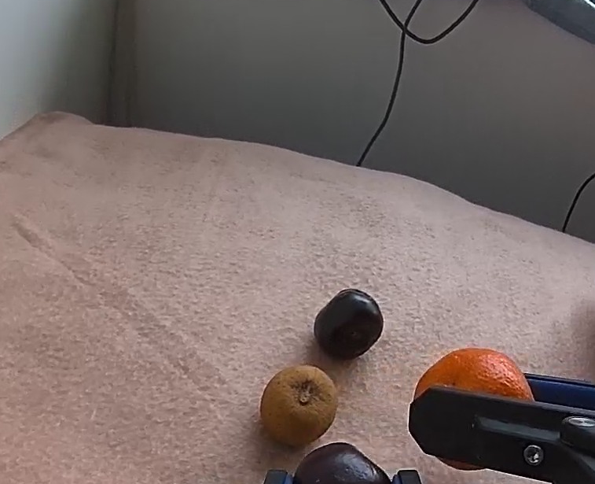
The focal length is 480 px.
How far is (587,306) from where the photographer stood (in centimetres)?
26.2

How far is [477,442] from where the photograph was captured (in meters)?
0.106

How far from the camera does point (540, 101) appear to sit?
428 millimetres

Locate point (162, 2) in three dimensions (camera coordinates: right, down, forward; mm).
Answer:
(-130, -236, 414)

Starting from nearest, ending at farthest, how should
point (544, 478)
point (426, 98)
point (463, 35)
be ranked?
point (544, 478) < point (463, 35) < point (426, 98)

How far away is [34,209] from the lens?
231mm

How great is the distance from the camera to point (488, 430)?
0.102 meters

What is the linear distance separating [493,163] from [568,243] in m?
0.156

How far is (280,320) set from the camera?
0.198 meters

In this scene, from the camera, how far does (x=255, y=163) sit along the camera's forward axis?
30.9 centimetres

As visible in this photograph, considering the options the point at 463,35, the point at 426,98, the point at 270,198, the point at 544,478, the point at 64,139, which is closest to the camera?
the point at 544,478

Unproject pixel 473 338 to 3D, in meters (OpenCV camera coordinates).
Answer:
(0.082, 0.043, 0.213)

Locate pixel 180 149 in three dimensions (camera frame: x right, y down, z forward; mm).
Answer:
(-76, -63, 310)

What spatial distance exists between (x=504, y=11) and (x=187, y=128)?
0.325 metres

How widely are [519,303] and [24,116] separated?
0.356m

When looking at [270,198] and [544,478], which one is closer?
[544,478]

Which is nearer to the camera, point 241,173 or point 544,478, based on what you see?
point 544,478

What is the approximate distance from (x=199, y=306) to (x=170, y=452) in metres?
0.069

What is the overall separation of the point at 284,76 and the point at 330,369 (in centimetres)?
33.6

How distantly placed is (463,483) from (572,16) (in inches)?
17.46

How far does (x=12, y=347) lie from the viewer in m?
0.158

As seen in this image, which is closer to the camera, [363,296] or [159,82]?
[363,296]

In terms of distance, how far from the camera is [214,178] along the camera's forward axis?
0.286m
